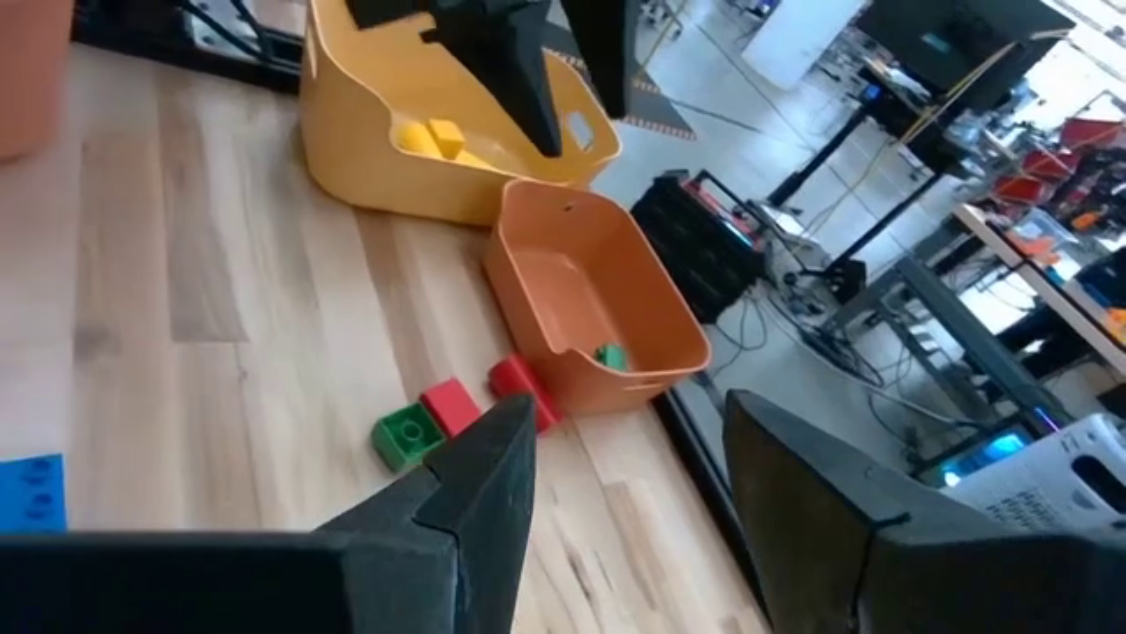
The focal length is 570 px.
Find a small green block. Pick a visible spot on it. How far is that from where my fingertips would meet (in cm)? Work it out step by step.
Where the fingertips would meet: at (628, 416), depth ~ 10.9 cm
Small green block: at (409, 434), depth ~ 35.9 cm
Forward = object depth - fingertip depth = 35.9 - 10.9 = 25.0 cm
Right of the fingertips ~ -11.5 cm
Down from the fingertips ~ 5.4 cm
Total distance = sqrt(forward**2 + right**2 + down**2) = sqrt(25.0**2 + (-11.5)**2 + 5.4**2) = 28.0 cm
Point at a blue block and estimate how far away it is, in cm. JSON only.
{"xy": [32, 502], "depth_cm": 23.9}
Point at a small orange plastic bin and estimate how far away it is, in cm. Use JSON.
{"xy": [588, 296], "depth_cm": 56.7}
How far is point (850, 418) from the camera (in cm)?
259.1
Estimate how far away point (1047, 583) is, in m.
0.038
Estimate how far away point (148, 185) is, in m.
0.390
